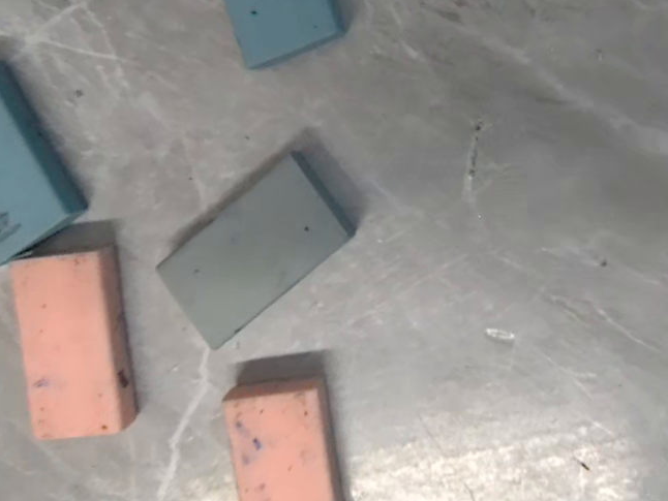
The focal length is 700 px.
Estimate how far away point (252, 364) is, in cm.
18.3
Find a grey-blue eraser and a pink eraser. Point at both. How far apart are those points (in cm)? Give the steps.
Grey-blue eraser: pixel (279, 1), depth ≈ 16.7 cm
Pink eraser: pixel (80, 393), depth ≈ 17.8 cm
Gap across the image ≈ 10.5 cm
Depth gap = 17.8 - 16.7 = 1.1 cm
Straight-line distance = √(gap across the image² + depth gap²) = √(10.5² + 1.1²) = 10.6 cm
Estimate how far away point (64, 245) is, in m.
0.186
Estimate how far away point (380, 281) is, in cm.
17.8
